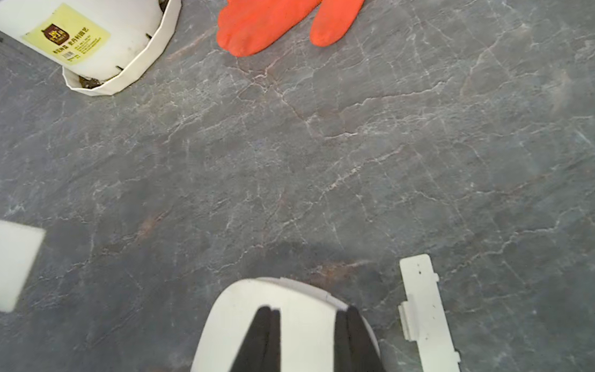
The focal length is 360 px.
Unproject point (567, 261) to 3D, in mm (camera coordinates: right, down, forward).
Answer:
(129, 32, 178)

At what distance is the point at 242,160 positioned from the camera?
28.5cm

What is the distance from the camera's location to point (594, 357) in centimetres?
16.6

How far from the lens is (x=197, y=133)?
316 mm

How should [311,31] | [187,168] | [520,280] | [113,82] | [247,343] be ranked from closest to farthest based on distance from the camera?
[247,343] → [520,280] → [311,31] → [187,168] → [113,82]

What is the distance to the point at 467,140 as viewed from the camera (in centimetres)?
21.4

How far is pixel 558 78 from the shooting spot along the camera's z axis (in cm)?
20.0

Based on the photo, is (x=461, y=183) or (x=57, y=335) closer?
(x=461, y=183)

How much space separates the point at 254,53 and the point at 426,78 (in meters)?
0.150

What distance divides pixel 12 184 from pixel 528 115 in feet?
1.672

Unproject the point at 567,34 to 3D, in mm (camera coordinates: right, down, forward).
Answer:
(163, -85, 204)

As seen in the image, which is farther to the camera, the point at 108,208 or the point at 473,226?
the point at 108,208

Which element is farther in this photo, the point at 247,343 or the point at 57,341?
the point at 57,341

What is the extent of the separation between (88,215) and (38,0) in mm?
182

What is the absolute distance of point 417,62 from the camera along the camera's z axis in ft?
0.795

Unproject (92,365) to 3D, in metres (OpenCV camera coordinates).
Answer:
(-0.149, 0.118, 0.287)

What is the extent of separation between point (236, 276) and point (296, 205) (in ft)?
0.198

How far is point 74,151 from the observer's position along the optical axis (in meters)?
0.389

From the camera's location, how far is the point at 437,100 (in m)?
0.228

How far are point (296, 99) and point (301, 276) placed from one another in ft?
0.405

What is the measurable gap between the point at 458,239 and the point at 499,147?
5.5 centimetres

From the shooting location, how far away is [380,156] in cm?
23.5

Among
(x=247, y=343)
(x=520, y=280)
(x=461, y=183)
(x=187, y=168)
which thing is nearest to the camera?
(x=247, y=343)
